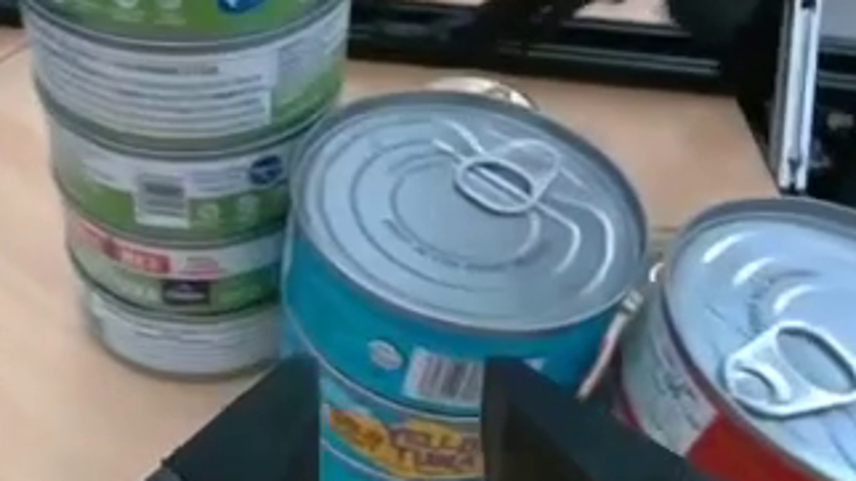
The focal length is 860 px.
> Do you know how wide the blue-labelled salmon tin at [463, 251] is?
3.0 in
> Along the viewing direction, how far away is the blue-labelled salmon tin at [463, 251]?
7.8 in
